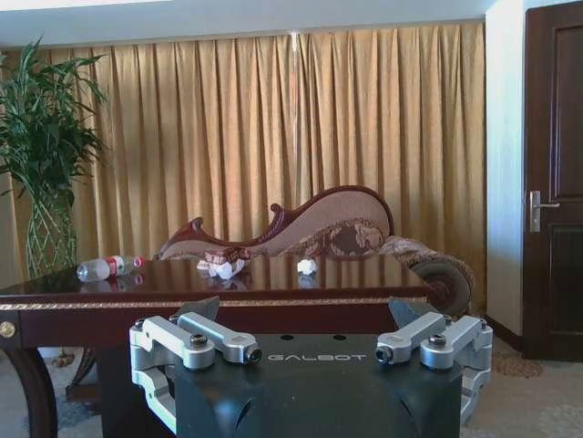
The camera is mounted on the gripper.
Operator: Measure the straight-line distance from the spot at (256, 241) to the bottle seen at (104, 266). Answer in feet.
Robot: about 5.0 feet
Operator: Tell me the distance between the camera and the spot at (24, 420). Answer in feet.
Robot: about 5.7 feet
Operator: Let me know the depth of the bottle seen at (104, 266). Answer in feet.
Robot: about 3.5 feet
